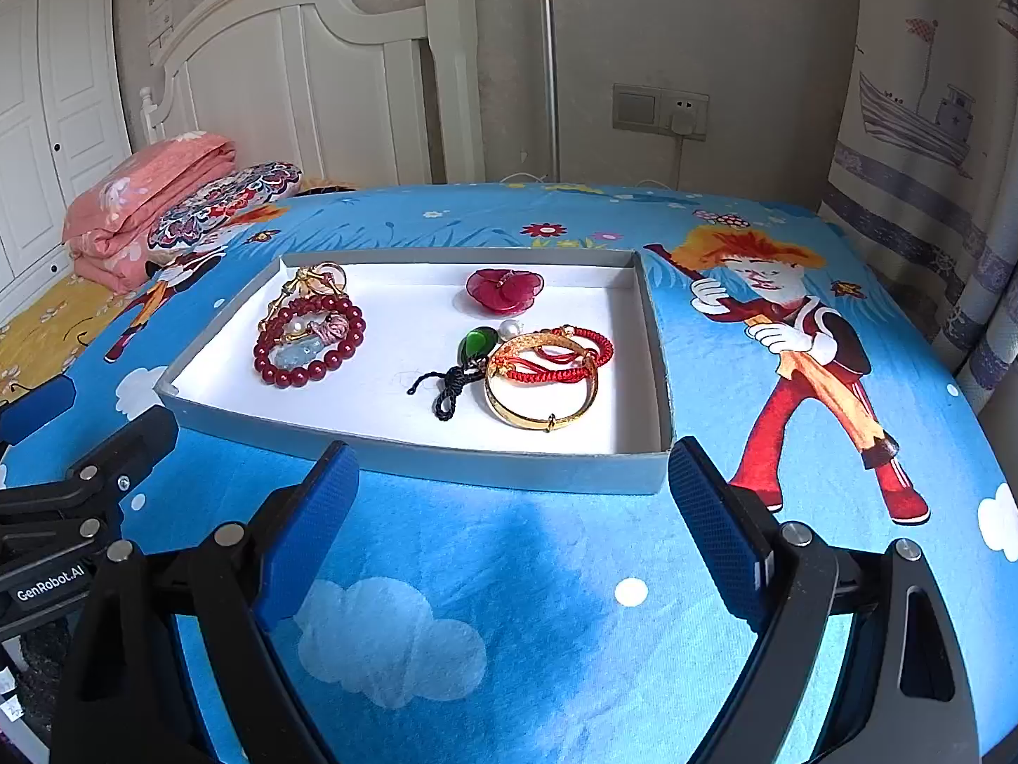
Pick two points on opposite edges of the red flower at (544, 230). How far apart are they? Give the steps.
Physical size ≈ 4.1 cm
Opposite edges: (521, 230), (566, 230)
Size in pixels = 566 - 521 = 45 px
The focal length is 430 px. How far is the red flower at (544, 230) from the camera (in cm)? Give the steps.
Distance from the camera = focal length * physical size / size in pixels = 430 * 4.1 / 45 = 39.2 cm
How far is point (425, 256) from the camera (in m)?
0.306
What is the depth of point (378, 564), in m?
0.155
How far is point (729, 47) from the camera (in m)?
0.549
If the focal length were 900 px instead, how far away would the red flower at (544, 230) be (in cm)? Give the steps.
Distance from the camera = focal length * physical size / size in pixels = 900 * 4.1 / 45 = 82.0 cm
